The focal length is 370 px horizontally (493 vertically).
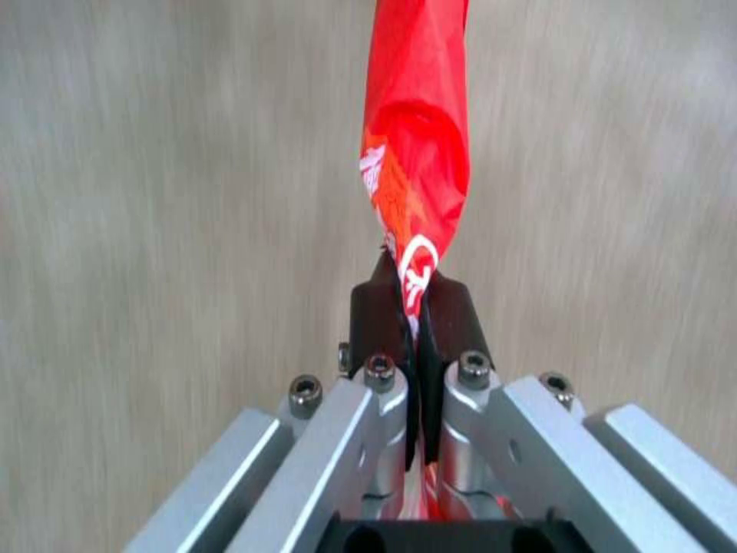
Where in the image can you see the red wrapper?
(415, 176)

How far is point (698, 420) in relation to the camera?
346 mm

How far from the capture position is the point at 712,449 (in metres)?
0.34
